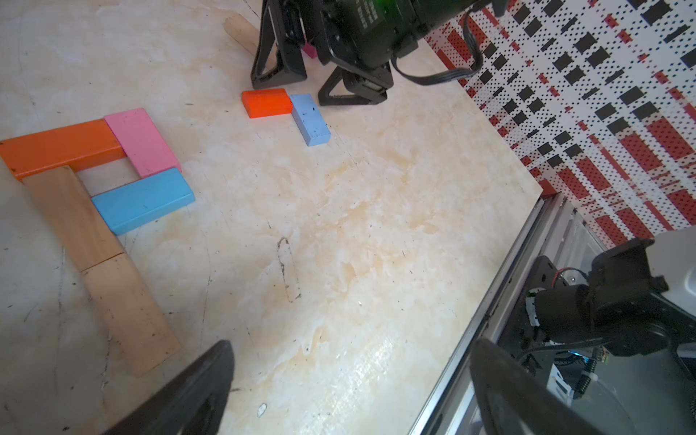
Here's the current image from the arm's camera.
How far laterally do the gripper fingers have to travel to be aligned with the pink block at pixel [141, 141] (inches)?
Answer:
About 6.9 in left, I think.
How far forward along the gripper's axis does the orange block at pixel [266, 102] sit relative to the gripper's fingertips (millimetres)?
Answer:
237 mm.
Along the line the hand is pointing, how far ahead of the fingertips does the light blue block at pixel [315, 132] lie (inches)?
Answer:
It's 9.2 in.
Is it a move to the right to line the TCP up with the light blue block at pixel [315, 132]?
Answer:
no
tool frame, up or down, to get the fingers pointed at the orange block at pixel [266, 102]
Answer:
You'd move up.
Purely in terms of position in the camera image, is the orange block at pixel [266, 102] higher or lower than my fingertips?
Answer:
In the camera image, the orange block at pixel [266, 102] appears higher than the fingertips.
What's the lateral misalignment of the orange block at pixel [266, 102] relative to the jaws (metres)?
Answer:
Close to 0.095 m left.
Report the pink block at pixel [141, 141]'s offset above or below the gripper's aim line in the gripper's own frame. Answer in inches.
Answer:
It's 1.9 in up in the gripper's frame.
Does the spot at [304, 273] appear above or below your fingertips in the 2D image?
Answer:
In the 2D image, the spot at [304, 273] is above the fingertips.
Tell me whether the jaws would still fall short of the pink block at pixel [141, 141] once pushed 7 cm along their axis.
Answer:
yes
